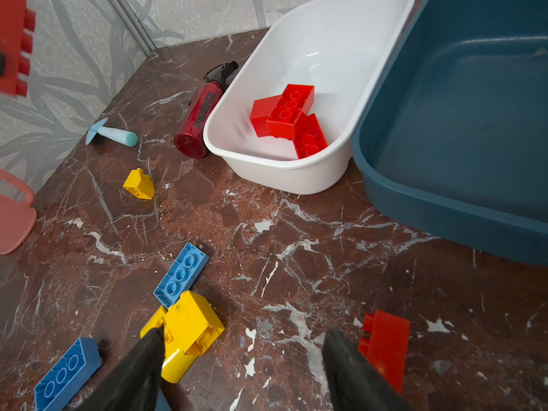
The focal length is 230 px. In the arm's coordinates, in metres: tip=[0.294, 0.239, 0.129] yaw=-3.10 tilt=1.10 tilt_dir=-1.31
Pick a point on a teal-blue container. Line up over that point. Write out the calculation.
Teal-blue container: at (464, 137)
Going straight down, the gripper lands at: (297, 355)
Gap right in the picture ≈ 0.176 m
Gap up in the picture ≈ 0.153 m
Picture right, in the arm's axes = (cos(yaw), sin(yaw)) = (cos(-3.10), sin(-3.10)) = (-0.999, -0.042)
Picture up, in the arm's axes = (-sin(yaw), cos(yaw)) = (0.042, -0.999)
Move = gap right × picture right + gap up × picture up = 0.176 × (-0.999, -0.042) + 0.153 × (0.042, -0.999) = (-0.169, -0.160) m
New position = tip + move = (0.294, 0.239) + (-0.169, -0.160) = (0.125, 0.079) m
Length of the move = √((-0.169)² + (-0.160)²) = 0.233 m
Lined up before the move (within 0.02 m)? 0.233 ≥ 0.02, so no
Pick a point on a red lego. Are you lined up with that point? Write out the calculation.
Red lego: at (263, 106)
Going straight down, the gripper lands at: (297, 355)
Gap right in the picture ≈ 0.002 m
Gap up in the picture ≈ 0.250 m
Picture right, in the arm's axes = (cos(yaw), sin(yaw)) = (cos(-3.10), sin(-3.10)) = (-0.999, -0.042)
Picture up, in the arm's axes = (-sin(yaw), cos(yaw)) = (0.042, -0.999)
Move = gap right × picture right + gap up × picture up = 0.002 × (-0.999, -0.042) + 0.250 × (0.042, -0.999) = (0.009, -0.250) m
New position = tip + move = (0.294, 0.239) + (0.009, -0.250) = (0.303, -0.011) m
Length of the move = √(0.009² + (-0.250)²) = 0.250 m
Lined up (within 0.02 m)? 0.250 ≥ 0.02, so no
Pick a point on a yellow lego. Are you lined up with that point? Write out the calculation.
Yellow lego: at (138, 184)
Going straight down, the gripper lands at: (297, 355)
Gap right in the picture ≈ -0.189 m
Gap up in the picture ≈ 0.197 m
Picture right, in the arm's axes = (cos(yaw), sin(yaw)) = (cos(-3.10), sin(-3.10)) = (-0.999, -0.042)
Picture up, in the arm's axes = (-sin(yaw), cos(yaw)) = (0.042, -0.999)
Move = gap right × picture right + gap up × picture up = -0.189 × (-0.999, -0.042) + 0.197 × (0.042, -0.999) = (0.197, -0.189) m
New position = tip + move = (0.294, 0.239) + (0.197, -0.189) = (0.491, 0.050) m
Length of the move = √(0.197² + (-0.189)²) = 0.273 m
Lined up (within 0.02 m)? 0.273 ≥ 0.02, so no
